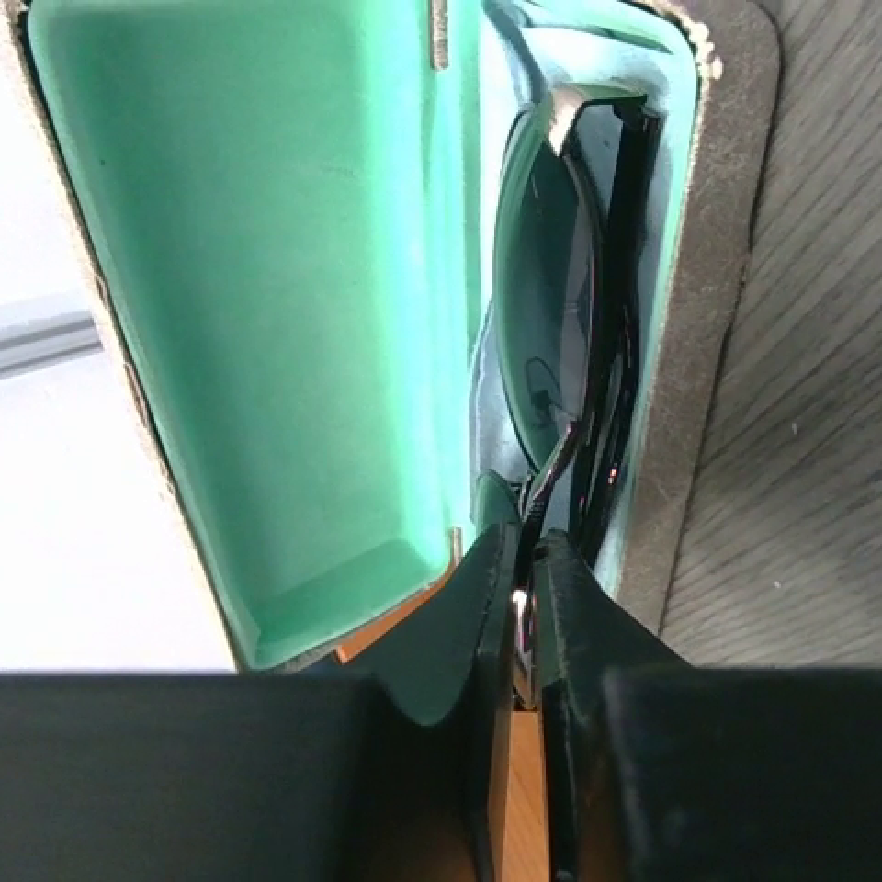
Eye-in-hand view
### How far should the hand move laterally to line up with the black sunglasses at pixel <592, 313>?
0.012 m right

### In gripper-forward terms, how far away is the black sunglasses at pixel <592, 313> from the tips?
0.018 m

